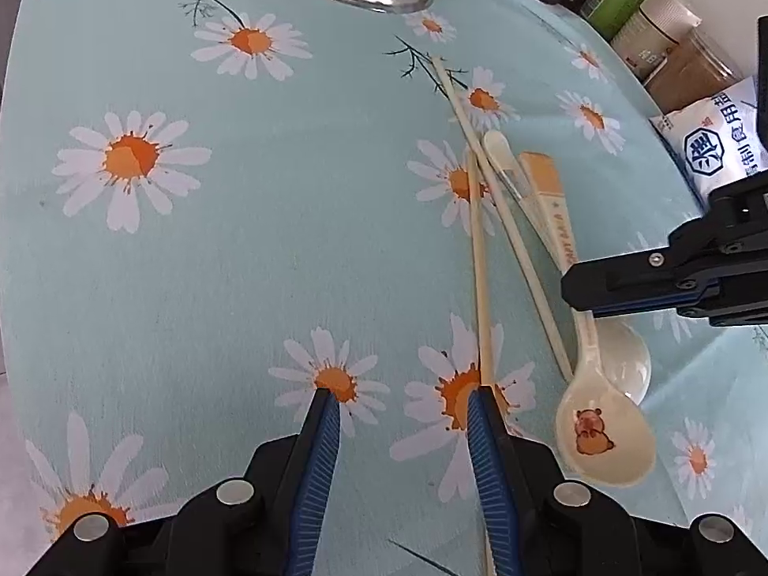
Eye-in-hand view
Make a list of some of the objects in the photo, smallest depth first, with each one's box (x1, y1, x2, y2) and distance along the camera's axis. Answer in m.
white spoon: [520, 152, 657, 486], 0.163 m
wooden chopstick: [466, 149, 496, 386], 0.191 m
white spoon: [482, 130, 651, 405], 0.197 m
spice jar: [646, 29, 740, 113], 0.331 m

